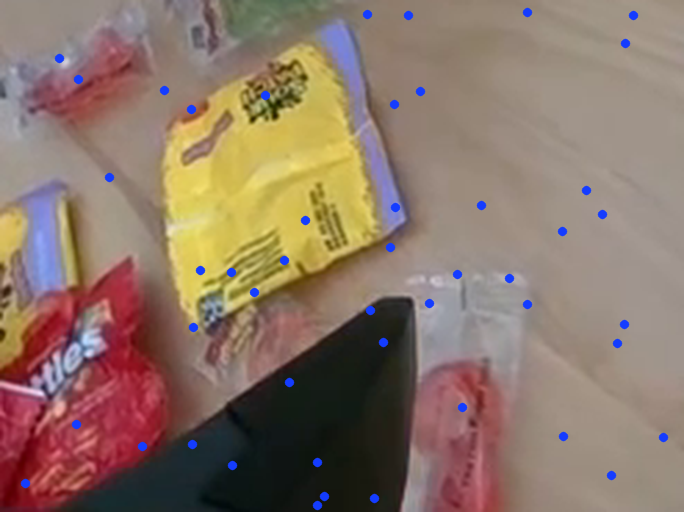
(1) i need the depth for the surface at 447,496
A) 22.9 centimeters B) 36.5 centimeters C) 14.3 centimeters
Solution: A)
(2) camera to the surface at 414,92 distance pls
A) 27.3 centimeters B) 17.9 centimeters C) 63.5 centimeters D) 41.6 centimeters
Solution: A)
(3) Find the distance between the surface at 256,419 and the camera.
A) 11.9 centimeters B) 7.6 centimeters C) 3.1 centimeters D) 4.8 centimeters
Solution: B)
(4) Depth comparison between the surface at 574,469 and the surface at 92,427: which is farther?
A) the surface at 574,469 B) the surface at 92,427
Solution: B)
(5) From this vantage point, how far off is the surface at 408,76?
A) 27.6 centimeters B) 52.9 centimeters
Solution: A)
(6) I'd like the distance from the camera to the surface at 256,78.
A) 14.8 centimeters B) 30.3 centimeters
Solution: B)
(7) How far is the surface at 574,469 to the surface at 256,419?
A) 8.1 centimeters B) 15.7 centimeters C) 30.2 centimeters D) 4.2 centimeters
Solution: B)
